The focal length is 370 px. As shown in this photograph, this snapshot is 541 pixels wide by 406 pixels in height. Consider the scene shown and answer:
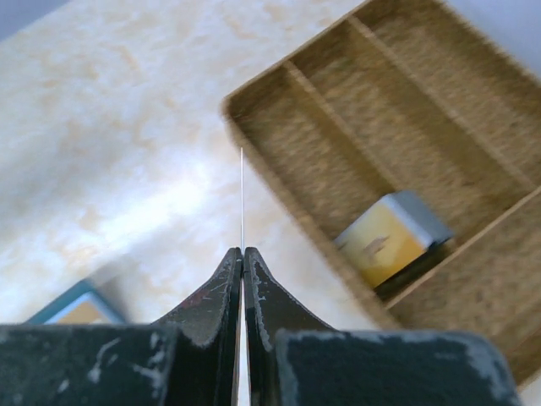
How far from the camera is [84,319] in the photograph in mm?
350

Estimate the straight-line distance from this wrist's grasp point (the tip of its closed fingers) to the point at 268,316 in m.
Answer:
0.07

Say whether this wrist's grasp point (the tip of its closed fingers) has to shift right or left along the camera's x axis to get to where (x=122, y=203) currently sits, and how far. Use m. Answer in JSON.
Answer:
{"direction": "left", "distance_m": 0.162}

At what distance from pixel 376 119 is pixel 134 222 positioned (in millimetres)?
296

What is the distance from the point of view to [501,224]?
36.9 centimetres

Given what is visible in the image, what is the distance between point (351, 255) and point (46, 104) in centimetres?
43.1

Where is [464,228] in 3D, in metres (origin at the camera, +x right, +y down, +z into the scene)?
(0.193, 0.026, 0.371)

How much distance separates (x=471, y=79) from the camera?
0.41m

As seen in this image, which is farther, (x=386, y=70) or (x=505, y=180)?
(x=386, y=70)

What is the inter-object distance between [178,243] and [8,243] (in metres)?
0.21

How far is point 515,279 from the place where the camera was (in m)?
0.35

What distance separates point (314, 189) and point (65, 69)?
375 mm

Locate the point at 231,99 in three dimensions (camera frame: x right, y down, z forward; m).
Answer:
(-0.041, -0.106, 0.375)

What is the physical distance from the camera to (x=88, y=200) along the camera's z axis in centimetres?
42.3

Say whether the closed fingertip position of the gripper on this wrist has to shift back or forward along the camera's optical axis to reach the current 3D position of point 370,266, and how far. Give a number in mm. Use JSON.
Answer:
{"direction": "forward", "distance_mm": 180}

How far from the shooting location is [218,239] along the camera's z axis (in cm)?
39.5

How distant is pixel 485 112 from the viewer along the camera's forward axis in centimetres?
40.1

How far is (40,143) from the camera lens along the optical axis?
0.45m

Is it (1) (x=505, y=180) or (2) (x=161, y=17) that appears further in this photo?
(2) (x=161, y=17)

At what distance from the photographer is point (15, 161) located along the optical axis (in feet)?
1.47

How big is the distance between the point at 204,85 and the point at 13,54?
0.29m

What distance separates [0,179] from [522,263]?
1.956 ft

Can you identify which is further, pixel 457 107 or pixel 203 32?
pixel 203 32

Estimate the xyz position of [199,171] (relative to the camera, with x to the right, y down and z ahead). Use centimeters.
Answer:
(-8.3, -3.6, 42.0)

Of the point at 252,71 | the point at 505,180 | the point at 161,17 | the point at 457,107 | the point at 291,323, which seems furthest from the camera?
the point at 161,17

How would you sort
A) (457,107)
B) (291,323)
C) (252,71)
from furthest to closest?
(252,71) > (457,107) > (291,323)

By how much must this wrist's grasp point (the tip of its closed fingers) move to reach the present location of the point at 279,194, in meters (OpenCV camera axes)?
(0.019, -0.030, 0.224)
